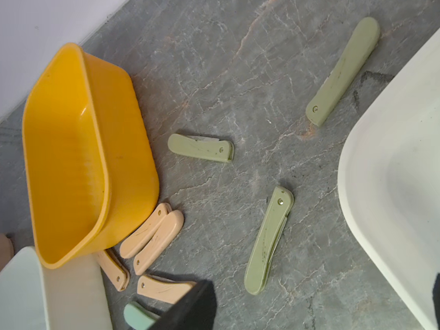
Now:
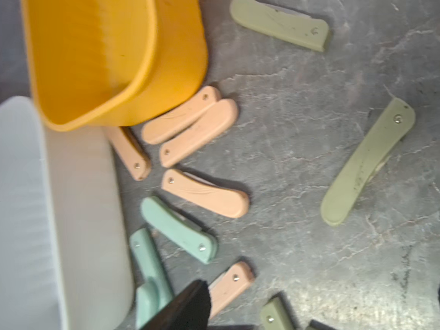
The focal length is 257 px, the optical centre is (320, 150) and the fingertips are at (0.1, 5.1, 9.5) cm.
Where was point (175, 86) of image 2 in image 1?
[134, 211]
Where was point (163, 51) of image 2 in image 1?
[116, 193]
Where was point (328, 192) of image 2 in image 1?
[247, 268]
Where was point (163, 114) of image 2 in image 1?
[133, 232]
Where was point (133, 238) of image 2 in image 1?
out of view
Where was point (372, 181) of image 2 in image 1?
[277, 251]
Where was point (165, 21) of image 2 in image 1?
[116, 171]
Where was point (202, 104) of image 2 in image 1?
[158, 218]
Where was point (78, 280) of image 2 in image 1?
out of view
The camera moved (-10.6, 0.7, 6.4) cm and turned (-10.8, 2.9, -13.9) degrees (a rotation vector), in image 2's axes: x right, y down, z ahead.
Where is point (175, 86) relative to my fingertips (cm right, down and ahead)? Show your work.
Match in image 1: (134, 211)
Lens distortion: small
With the camera's turn undone = (134, 211) rotated by (10.8, -2.9, 13.9) degrees = (112, 114)
Disparity in x = 112 − 175 = -63 px
Pixels from centre = 112 − 320 = -208 px
Depth = (focal length × move right − pixels from centre × move ahead) / disparity = (257 × (-10.6) − (-208) × 6.4) / (-63) = (-2724.2 − (-1331.2)) / (-63) = -1393 / (-63) = 22.1 cm
Right of the camera ≈ -12.5 cm
Down from the camera ≈ -5.1 cm
Offset = (right, down, depth) − fingertips = (-12.5, -5.1, 22.1) − (0.1, 5.1, 9.5) = (-12.6, -10.2, 12.6) cm
Is that point where the fingertips would close? no
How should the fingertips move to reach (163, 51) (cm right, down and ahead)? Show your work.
Match in image 1: (116, 193)
Lens distortion: small
With the camera's turn undone = (116, 193) rotated by (10.8, -2.9, 13.9) degrees = (94, 91)
Disparity in x = 94 − 163 = -69 px
Pixels from centre = 94 − 320 = -226 px
Depth = (focal length × move right − pixels from centre × move ahead) / disparity = (257 × (-10.6) − (-226) × 6.4) / (-69) = (-2724.2 − (-1446.4)) / (-69) = -1277.8 / (-69) = 18.5 cm
Right of the camera ≈ -11.4 cm
Down from the camera ≈ -6.6 cm
Offset = (right, down, depth) − fingertips = (-11.4, -6.6, 18.5) − (0.1, 5.1, 9.5) = (-11.5, -11.7, 9.0) cm
Is that point where the fingertips would close? no
